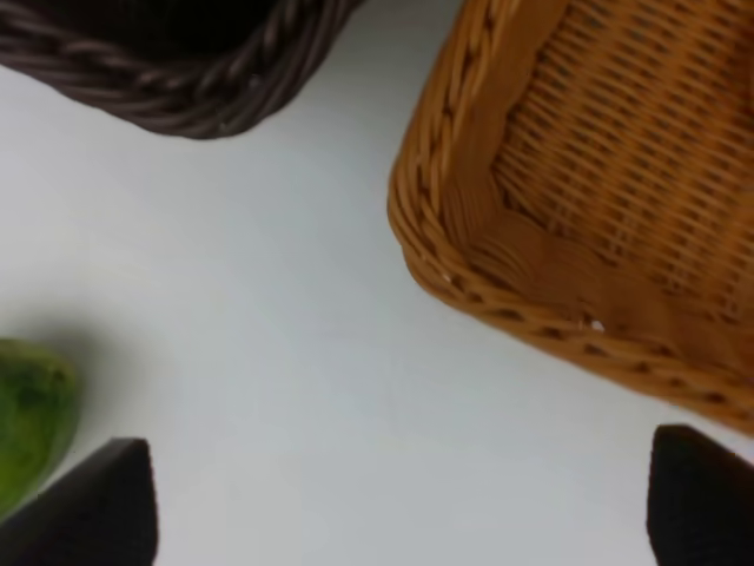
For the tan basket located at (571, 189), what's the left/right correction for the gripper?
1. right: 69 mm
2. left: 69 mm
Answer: 1.
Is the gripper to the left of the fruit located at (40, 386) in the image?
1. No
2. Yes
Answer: 1.
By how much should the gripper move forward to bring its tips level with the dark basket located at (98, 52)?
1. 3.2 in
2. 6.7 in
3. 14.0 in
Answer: 1.
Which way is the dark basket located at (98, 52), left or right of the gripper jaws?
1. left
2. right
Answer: 1.
